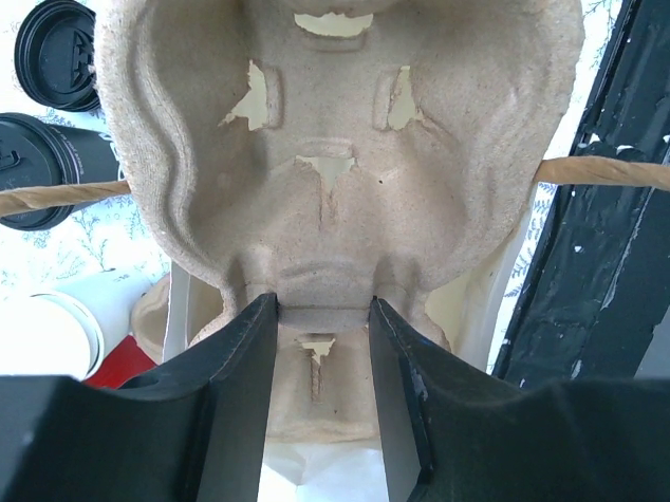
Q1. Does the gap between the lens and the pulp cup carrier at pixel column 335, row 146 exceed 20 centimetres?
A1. No.

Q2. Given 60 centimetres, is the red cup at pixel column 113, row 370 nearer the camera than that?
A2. Yes.

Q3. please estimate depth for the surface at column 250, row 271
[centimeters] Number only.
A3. 13.6

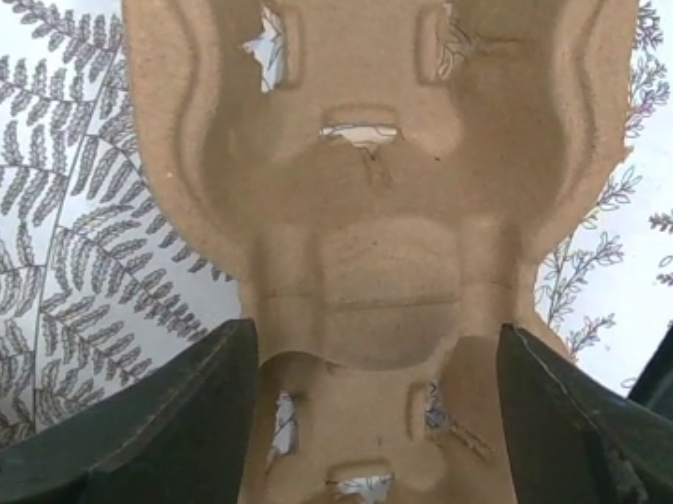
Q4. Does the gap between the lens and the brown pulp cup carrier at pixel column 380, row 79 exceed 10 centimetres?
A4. Yes.

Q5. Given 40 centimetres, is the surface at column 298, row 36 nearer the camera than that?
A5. Yes.

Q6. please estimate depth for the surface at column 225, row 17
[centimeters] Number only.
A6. 15.4

